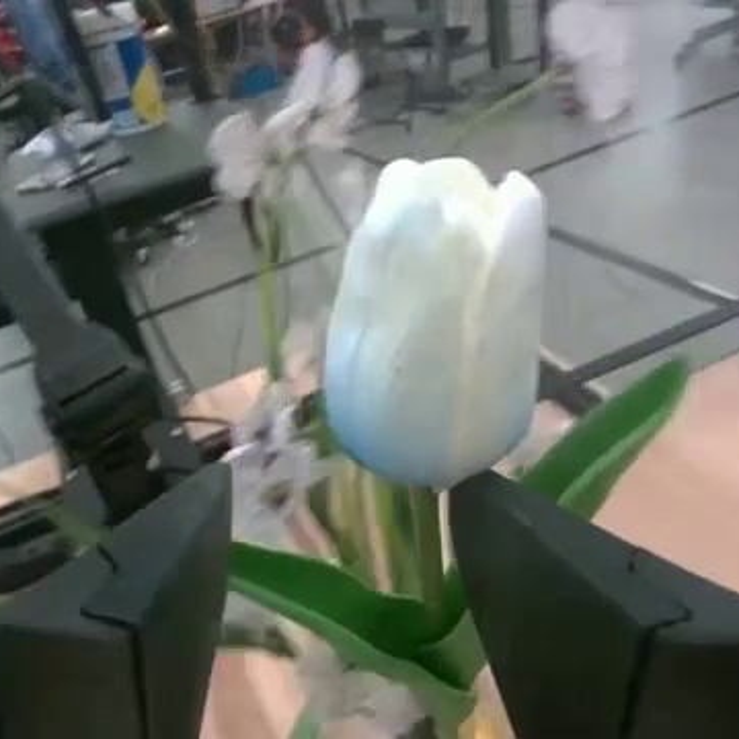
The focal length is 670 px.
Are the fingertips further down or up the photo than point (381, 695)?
up
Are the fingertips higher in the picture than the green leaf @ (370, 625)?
yes
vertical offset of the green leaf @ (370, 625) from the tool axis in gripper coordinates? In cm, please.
4.1 cm down
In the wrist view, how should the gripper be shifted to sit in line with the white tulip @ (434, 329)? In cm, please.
1.1 cm right, then 2.8 cm up
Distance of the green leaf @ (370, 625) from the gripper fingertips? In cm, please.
4.5 cm
